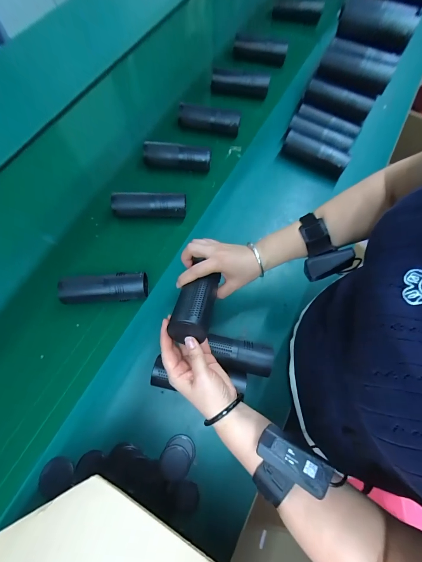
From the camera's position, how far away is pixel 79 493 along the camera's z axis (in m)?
0.257

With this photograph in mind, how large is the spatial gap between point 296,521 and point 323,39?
1.543 m

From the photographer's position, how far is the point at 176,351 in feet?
1.208

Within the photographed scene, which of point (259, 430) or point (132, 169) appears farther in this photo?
point (132, 169)

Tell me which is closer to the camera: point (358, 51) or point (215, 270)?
point (215, 270)

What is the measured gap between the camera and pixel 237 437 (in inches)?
12.25

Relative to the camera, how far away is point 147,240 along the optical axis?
0.615m

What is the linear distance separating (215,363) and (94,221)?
1.468 feet

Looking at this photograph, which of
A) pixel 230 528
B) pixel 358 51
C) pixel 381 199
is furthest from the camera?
pixel 358 51

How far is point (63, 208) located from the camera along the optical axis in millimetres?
1445

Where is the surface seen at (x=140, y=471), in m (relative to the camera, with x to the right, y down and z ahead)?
(-0.117, 0.317, 0.435)

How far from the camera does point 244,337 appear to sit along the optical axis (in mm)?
524

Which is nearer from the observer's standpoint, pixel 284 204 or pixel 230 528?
pixel 230 528

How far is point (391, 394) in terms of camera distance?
0.167 metres

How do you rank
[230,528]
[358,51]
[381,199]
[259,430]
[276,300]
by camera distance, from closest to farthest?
[259,430], [381,199], [230,528], [276,300], [358,51]

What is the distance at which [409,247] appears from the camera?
202 mm

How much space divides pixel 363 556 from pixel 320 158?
0.718m

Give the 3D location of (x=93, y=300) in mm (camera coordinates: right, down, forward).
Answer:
(-235, 40, 522)

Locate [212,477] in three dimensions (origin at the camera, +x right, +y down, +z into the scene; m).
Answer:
(0.002, 0.333, 0.442)

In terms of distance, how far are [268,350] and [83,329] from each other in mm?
363

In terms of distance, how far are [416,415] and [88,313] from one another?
0.528m

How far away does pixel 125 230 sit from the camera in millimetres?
612

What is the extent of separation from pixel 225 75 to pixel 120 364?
0.814m
